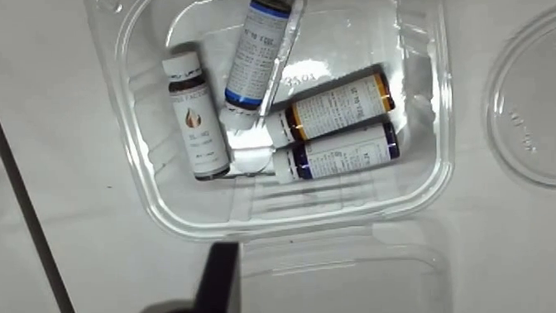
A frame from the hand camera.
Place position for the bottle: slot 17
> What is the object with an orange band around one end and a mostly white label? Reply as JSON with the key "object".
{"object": "small bottle"}
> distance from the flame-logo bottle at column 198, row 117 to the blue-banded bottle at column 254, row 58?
2.0 inches
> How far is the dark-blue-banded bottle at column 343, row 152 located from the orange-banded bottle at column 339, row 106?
1.1 inches
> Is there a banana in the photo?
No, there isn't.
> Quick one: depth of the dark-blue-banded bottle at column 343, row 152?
14.6 inches
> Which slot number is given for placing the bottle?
Slot 17
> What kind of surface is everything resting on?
A pale, whitish flat surface
